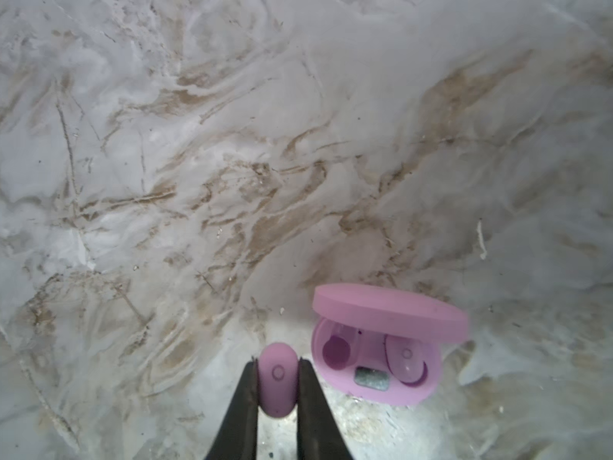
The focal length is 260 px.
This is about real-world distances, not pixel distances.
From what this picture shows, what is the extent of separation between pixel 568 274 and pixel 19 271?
34.5 centimetres

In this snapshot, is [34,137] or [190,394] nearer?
[190,394]

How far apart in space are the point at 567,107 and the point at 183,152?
0.212 m

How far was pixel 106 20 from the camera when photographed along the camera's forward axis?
0.176 m

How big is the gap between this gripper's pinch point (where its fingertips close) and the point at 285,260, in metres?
0.067

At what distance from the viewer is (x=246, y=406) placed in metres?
0.070

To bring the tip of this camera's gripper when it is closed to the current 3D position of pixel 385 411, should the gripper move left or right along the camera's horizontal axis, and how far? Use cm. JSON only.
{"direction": "right", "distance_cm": 5.3}

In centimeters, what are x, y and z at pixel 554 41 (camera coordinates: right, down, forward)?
(12.4, -9.0, 14.5)

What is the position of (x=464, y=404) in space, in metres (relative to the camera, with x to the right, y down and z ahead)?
(0.077, 0.082, 0.140)

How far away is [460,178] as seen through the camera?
0.146 meters

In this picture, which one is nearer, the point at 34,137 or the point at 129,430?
the point at 129,430

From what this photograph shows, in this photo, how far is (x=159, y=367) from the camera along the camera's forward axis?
0.515ft

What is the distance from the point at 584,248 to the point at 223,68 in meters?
0.216

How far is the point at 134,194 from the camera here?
166 millimetres

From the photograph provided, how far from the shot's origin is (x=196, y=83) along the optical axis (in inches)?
6.51

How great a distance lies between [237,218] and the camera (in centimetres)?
15.7

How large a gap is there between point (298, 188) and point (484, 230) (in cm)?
9.9

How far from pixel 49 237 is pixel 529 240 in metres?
0.302

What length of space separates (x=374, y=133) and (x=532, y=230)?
3.53 inches

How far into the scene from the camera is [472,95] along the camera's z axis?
0.148 metres

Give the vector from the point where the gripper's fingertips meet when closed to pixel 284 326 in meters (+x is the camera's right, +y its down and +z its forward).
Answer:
(-0.001, 0.003, 0.057)

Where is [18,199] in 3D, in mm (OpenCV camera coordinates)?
(-225, -22, 176)

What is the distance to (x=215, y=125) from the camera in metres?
0.162

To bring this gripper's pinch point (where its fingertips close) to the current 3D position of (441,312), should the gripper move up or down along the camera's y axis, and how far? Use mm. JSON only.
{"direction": "up", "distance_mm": 22}
